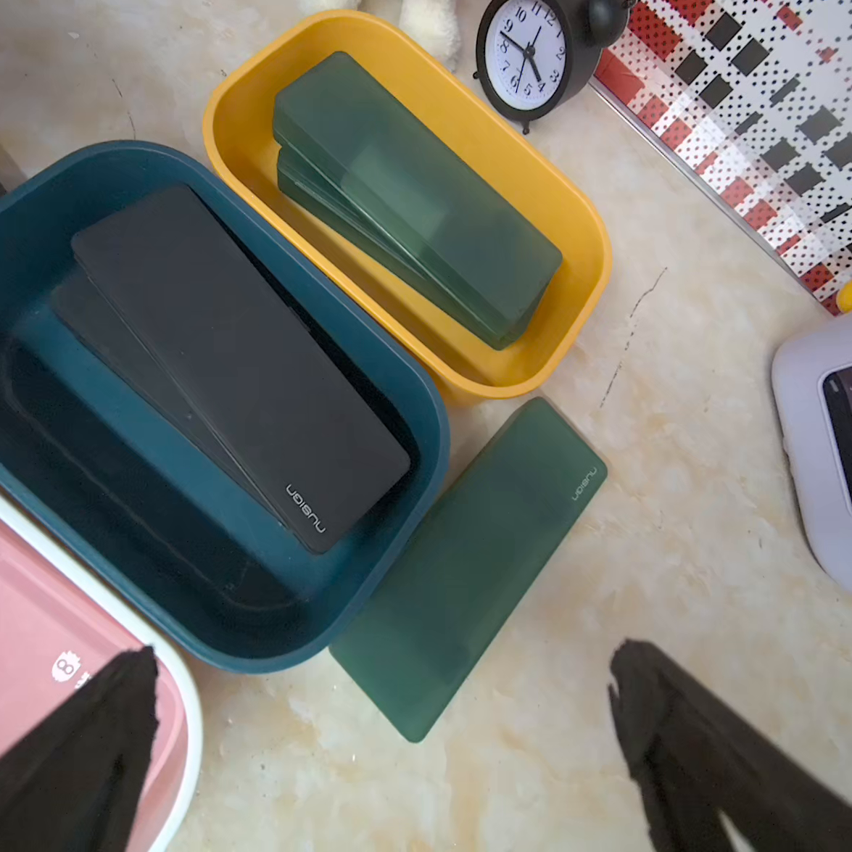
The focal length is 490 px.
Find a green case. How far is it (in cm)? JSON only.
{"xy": [484, 542], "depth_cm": 29.2}
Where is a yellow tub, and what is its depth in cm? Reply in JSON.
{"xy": [339, 31], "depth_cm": 32.5}
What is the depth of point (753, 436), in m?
0.396
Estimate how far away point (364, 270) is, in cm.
34.7
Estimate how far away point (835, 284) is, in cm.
47.9
